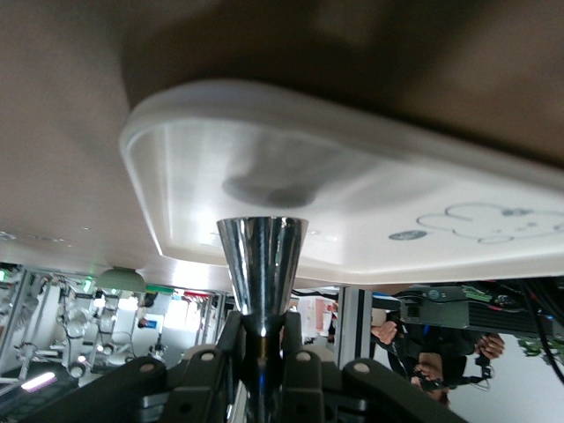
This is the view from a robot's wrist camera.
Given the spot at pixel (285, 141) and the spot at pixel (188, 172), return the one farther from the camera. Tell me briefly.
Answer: The spot at pixel (188, 172), I'd say.
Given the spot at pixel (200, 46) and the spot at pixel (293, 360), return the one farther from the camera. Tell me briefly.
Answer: The spot at pixel (293, 360), I'd say.
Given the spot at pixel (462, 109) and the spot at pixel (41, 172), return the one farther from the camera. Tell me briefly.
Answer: The spot at pixel (41, 172), I'd say.
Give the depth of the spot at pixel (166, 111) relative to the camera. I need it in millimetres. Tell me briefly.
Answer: 77 mm or so.
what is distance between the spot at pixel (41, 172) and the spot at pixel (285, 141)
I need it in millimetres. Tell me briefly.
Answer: Approximately 140 mm.
